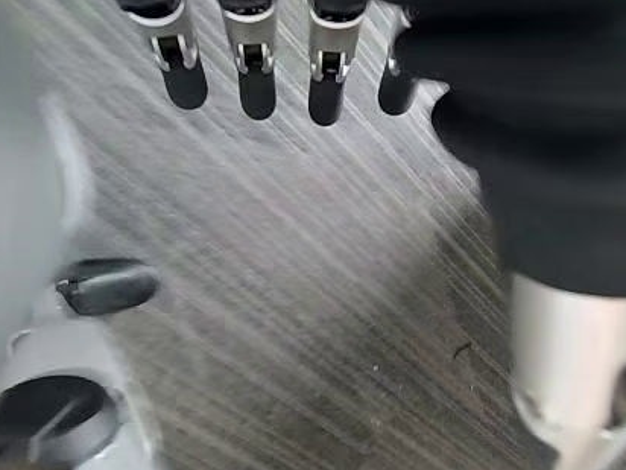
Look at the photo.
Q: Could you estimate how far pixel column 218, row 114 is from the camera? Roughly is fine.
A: 66 centimeters
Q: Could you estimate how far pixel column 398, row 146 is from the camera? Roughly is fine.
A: 77 centimeters
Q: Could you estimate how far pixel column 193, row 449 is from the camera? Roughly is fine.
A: 72 centimeters
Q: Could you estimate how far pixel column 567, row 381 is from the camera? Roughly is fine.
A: 7 centimeters
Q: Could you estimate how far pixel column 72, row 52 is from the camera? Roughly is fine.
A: 58 centimeters
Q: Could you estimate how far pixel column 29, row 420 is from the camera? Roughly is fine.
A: 31 centimeters
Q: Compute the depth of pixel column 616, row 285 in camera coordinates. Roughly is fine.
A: 6 centimeters
